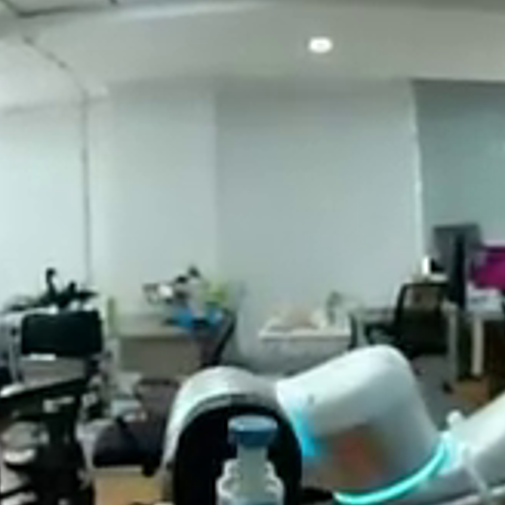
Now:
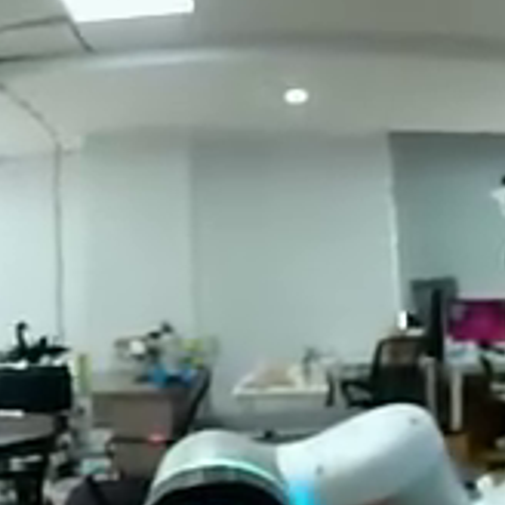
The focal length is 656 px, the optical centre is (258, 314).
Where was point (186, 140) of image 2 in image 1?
[210, 88]
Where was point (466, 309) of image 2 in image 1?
[489, 255]
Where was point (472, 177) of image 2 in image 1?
[496, 125]
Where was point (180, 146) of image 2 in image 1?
[204, 94]
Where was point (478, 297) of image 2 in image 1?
[501, 243]
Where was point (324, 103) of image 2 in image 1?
[348, 51]
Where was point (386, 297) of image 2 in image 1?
[409, 242]
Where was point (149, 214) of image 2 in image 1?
[175, 160]
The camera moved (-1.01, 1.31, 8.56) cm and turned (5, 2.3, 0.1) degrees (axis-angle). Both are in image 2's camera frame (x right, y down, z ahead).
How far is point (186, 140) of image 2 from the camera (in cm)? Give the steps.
In image 1: (210, 88)
Lens distortion: too large to triangulate
Estimated depth ~ 488.2 cm
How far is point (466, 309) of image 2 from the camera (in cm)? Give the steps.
In image 1: (489, 255)
Lens distortion: too large to triangulate
Estimated depth ~ 498.1 cm
